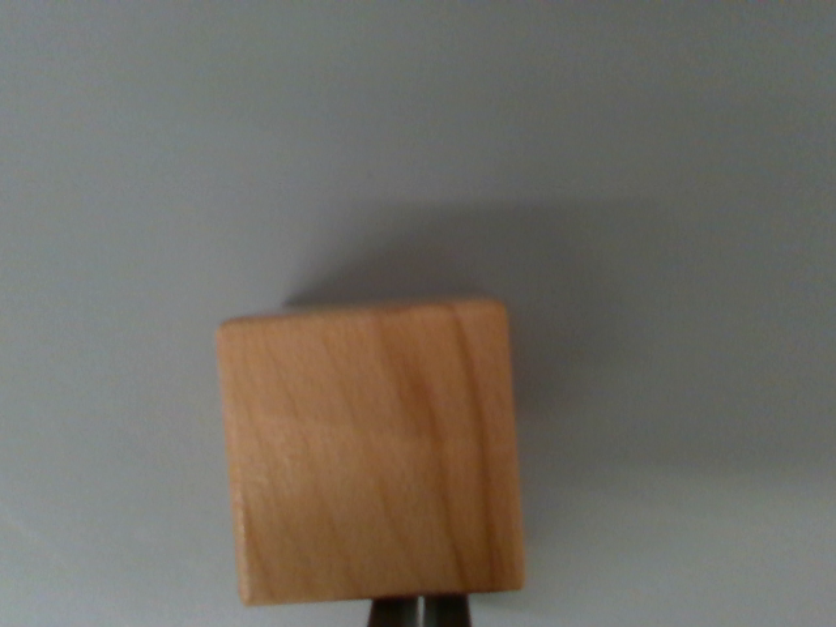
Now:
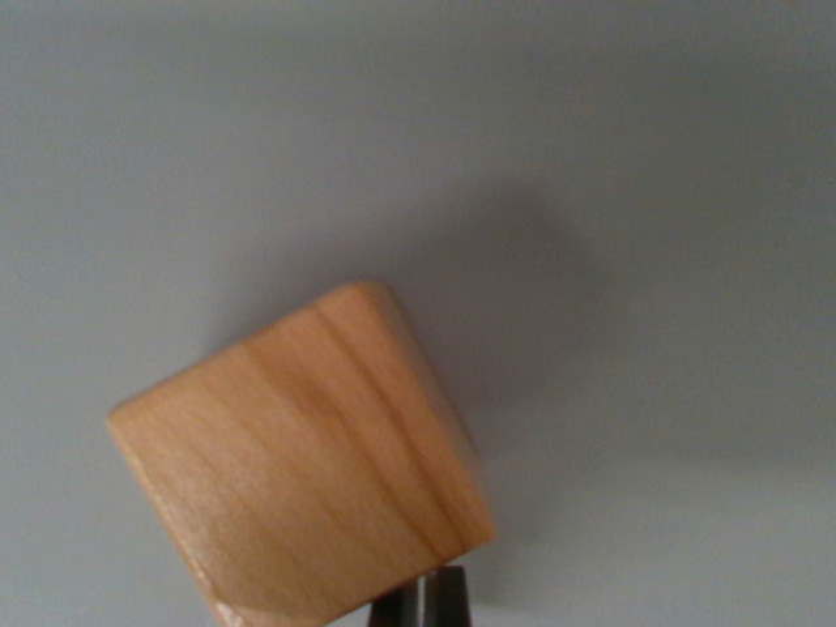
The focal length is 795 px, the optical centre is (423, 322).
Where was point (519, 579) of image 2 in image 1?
[533, 307]
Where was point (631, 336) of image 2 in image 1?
[648, 54]
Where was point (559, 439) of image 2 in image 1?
[574, 163]
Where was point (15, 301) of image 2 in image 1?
[28, 23]
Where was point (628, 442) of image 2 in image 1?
[644, 164]
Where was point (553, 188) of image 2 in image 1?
out of view
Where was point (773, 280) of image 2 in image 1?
out of view
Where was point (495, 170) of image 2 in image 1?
out of view
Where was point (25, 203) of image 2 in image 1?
out of view
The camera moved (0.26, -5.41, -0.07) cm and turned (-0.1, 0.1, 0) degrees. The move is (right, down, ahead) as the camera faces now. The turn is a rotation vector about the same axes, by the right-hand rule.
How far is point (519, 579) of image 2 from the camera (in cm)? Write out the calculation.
Match in image 1: (533, 307)
Lens distortion: small
Corrected for the turn = (533, 307) rotated by (0.1, -0.1, 0) degrees = (532, 306)
Shift in y = 306 − 579 = -273 px
Pixels from centre = 306 − 322 = -16 px
Depth = (focal length × move down − pixels from centre × move ahead) / shift = (795 × (-5.41) − (-16) × (-0.07)) / (-273) = (-4300.95 − 1.12) / (-273) = -4302.07 / (-273) = 15.8 cm
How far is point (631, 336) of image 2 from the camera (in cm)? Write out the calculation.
Match in image 1: (648, 54)
Lens distortion: small
Corrected for the turn = (648, 54) rotated by (0.1, -0.1, 0) degrees = (647, 53)
Shift in y = 53 − 336 = -283 px
Pixels from centre = 53 − 322 = -269 px
Depth = (focal length × move down − pixels from centre × move ahead) / shift = (795 × (-5.41) − (-269) × (-0.07)) / (-283) = (-4300.95 − 18.83) / (-283) = -4319.78 / (-283) = 15.3 cm
